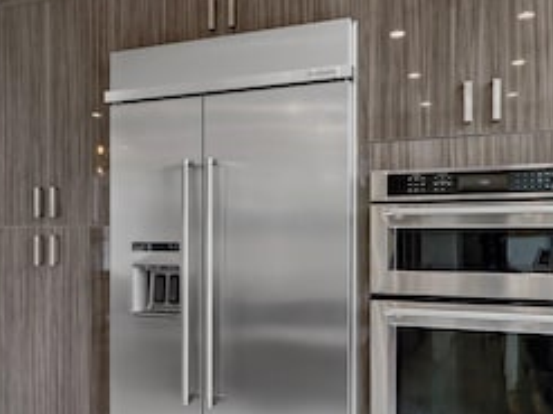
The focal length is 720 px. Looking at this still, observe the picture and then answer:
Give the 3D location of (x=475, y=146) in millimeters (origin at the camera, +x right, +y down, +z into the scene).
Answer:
(649, -194, 2403)

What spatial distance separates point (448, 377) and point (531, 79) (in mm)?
999

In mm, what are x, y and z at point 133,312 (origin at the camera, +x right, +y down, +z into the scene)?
(-580, 427, 2880)

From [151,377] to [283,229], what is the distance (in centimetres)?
82

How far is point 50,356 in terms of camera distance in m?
3.13

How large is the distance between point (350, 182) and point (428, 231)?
32 cm

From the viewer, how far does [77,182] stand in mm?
3094

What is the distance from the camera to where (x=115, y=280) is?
2930 millimetres

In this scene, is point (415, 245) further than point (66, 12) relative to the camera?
No

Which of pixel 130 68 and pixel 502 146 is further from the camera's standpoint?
pixel 130 68

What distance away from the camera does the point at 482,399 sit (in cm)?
235

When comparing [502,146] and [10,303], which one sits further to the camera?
[10,303]

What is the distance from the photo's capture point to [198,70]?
2.77 meters

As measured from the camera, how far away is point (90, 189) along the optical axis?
3.06 m

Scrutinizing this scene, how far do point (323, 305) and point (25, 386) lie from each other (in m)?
1.50

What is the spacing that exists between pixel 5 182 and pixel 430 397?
2.08 metres

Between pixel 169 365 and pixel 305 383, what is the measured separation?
1.90 feet

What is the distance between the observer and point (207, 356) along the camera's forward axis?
271 cm

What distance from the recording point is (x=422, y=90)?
8.17 ft

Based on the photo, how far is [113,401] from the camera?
9.56ft

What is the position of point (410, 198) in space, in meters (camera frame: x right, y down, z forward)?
(0.45, -0.03, 2.45)
